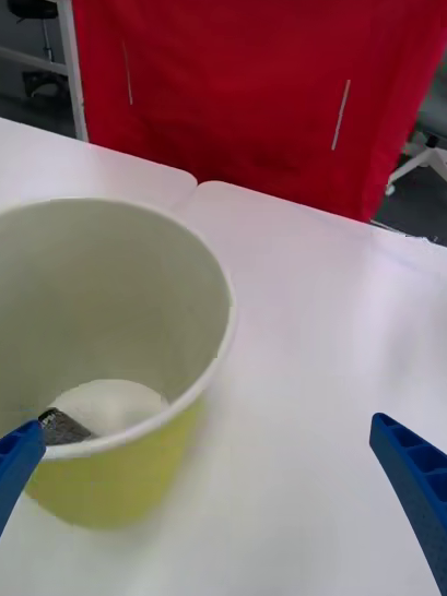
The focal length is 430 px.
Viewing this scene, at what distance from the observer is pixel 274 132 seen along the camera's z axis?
0.731 meters

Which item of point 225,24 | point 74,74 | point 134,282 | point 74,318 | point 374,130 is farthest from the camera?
point 74,74

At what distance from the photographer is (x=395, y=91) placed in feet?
2.154

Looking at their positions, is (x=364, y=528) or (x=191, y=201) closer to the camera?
(x=364, y=528)

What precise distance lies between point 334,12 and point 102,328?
531mm

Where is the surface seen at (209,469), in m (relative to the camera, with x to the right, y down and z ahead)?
(-0.014, 0.172, 0.422)

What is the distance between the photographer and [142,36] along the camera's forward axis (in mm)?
685

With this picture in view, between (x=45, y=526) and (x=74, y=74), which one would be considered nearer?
(x=45, y=526)

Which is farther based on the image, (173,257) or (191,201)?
(191,201)

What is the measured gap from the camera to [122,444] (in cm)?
20.9

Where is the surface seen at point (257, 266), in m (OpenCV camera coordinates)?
(0.049, -0.045, 0.628)

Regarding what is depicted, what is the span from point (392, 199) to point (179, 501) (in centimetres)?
212.4

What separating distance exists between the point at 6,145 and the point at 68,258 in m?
0.563

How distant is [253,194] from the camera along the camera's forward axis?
0.749 m

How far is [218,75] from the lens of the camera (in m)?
0.693

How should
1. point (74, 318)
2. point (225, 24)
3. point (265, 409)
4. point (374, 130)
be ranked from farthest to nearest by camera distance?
point (374, 130), point (225, 24), point (265, 409), point (74, 318)

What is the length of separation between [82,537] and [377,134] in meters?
0.691

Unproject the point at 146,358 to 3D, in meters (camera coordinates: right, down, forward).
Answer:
(-0.079, 0.062, 0.437)

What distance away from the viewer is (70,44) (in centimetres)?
185.5

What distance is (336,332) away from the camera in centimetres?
56.0

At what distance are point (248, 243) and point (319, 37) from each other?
0.308m

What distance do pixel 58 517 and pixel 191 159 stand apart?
64.7 cm

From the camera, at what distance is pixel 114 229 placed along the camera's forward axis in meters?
0.343
